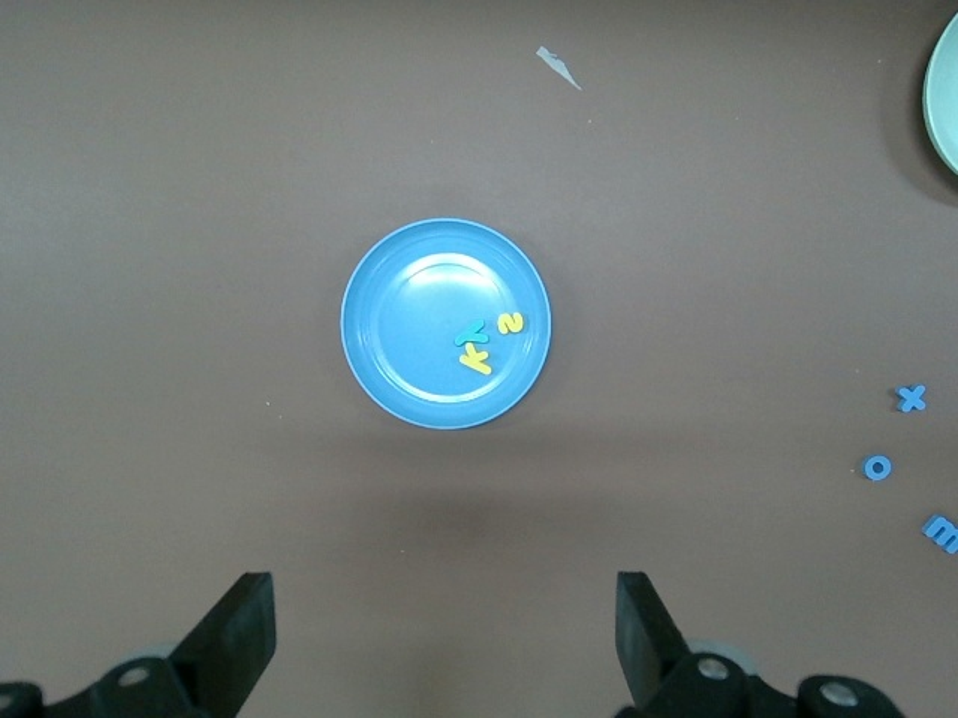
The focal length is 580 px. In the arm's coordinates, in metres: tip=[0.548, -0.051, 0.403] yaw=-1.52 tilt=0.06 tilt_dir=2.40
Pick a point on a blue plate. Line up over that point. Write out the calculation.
Blue plate: pixel (446, 317)
Going straight down, the gripper lands at: (491, 374)
Gap right in the picture: about -0.042 m
Gap up in the picture: about 0.055 m
Picture right, in the arm's axes = (cos(yaw), sin(yaw)) = (cos(-1.52), sin(-1.52)) = (0.051, -0.999)
Picture up, in the arm's axes = (-sin(yaw), cos(yaw)) = (0.999, 0.051)
Move = gap right * picture right + gap up * picture up = -0.042 * (0.051, -0.999) + 0.055 * (0.999, 0.051) = (0.053, 0.045) m
Goal = tip + move = (0.548, -0.051) + (0.053, 0.045) = (0.601, -0.006) m
Distance to move = sqrt(0.053^2 + 0.045^2) = 0.070 m
Already lined up (within 0.02 m)? 0.070 >= 0.02, so no
